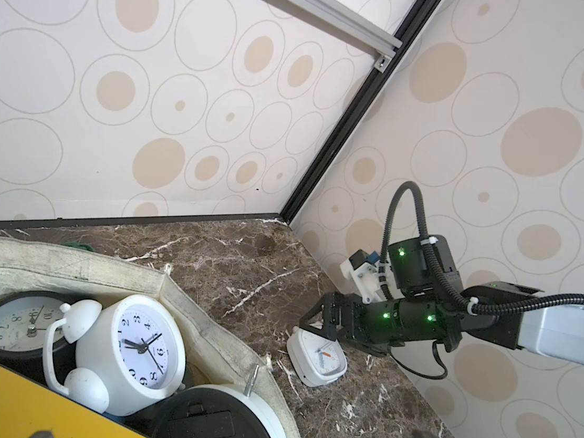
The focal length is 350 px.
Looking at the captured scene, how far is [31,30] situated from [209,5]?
0.24 m

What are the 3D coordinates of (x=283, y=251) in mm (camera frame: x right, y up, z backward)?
(-25, -75, -833)

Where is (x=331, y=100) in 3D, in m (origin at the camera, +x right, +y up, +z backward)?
(0.077, 0.242, -0.831)

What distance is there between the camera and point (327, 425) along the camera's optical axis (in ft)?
1.79

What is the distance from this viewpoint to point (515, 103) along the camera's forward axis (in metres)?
0.71

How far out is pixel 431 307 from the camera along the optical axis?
47.4 centimetres

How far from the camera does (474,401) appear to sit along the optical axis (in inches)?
29.26

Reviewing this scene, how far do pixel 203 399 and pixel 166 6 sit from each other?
0.47 meters

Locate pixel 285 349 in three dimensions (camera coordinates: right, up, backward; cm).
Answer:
(-1.4, -21.6, -61.1)

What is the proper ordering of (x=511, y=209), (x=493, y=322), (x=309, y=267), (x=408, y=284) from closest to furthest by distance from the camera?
(x=493, y=322), (x=408, y=284), (x=511, y=209), (x=309, y=267)

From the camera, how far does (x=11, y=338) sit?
0.24m

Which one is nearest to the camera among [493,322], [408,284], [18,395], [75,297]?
[18,395]

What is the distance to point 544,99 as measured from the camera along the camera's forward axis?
687 mm

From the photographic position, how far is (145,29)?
1.574 feet

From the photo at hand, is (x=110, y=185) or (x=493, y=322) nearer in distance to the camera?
(x=493, y=322)

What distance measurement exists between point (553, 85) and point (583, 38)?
6.6 cm

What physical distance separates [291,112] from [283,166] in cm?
14.3

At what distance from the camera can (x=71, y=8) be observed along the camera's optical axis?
1.334 feet

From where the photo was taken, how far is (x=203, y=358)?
0.985 ft

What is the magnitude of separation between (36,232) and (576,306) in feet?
2.24

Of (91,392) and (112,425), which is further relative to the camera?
(91,392)

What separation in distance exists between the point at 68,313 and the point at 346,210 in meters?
0.74

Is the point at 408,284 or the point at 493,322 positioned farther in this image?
the point at 408,284
